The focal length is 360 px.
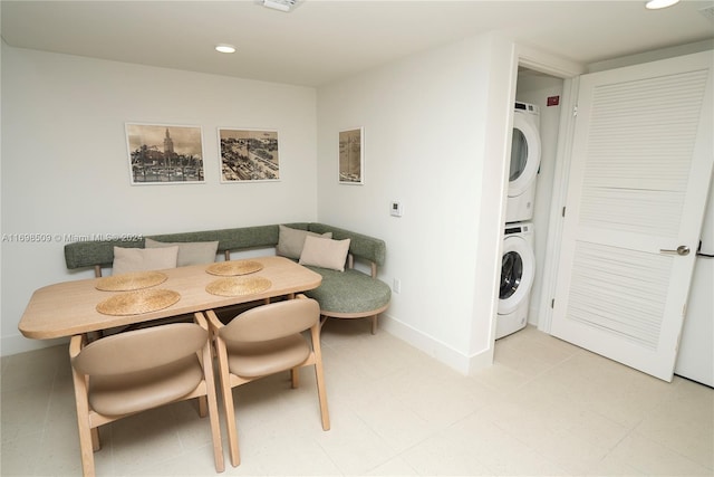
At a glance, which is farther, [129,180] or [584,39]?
[129,180]

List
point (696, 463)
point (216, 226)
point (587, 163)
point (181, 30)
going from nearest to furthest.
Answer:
point (696, 463)
point (181, 30)
point (587, 163)
point (216, 226)

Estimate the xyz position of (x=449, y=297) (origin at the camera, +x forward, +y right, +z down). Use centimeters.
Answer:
(267, 68, 44)

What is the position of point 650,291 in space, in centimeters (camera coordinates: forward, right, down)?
(253, 206, 37)

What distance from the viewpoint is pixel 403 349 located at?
9.69ft

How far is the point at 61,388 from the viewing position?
2.41 metres

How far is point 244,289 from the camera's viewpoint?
2096 mm

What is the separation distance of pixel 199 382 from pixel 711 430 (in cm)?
282

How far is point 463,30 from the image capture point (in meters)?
2.19

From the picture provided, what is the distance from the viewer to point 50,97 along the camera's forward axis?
2.76 meters

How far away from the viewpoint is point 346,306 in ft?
9.22

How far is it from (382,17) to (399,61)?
85 cm

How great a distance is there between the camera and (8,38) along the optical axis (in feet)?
7.94

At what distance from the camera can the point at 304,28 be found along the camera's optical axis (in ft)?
7.19

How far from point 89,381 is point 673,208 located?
3.52 metres

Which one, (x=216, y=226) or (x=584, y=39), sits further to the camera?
(x=216, y=226)

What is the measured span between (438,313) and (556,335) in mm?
1191

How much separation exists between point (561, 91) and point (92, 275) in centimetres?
423

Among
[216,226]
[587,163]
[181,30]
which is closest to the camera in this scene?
[181,30]

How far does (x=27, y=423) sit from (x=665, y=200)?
13.7 feet

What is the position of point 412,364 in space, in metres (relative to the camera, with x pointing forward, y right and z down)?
(2.72, 0.42, 0.95)

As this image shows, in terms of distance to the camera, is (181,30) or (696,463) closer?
(696,463)

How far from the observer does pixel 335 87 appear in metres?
3.64
